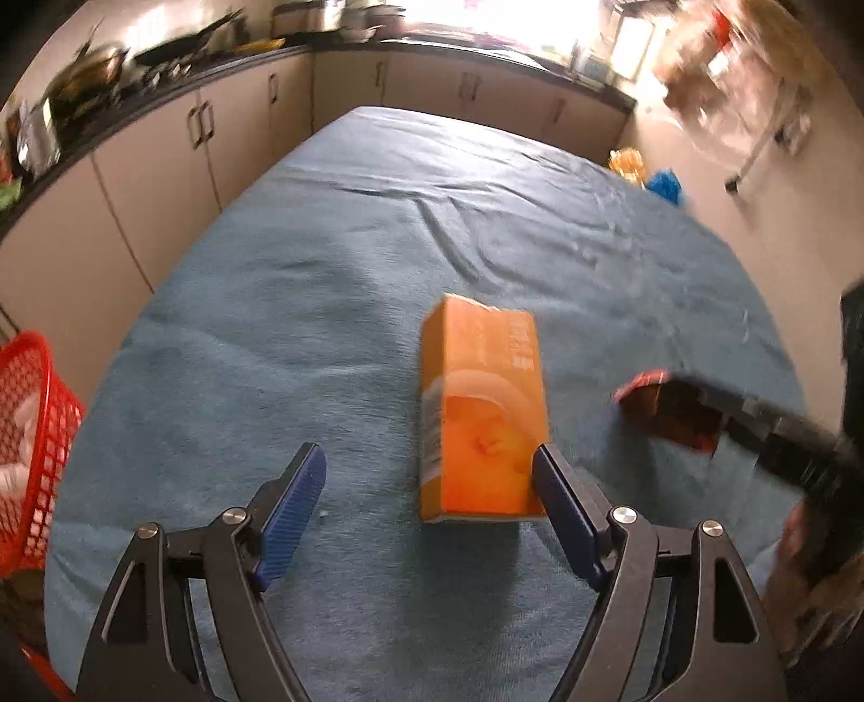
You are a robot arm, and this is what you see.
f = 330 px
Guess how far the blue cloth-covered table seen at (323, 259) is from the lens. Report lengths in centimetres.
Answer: 19.4 centimetres.
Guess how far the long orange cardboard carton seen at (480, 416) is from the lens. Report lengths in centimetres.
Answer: 12.7 centimetres.
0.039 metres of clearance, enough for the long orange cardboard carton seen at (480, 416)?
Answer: No.
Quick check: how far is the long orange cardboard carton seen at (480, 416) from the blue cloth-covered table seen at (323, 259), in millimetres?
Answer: 138 millimetres.
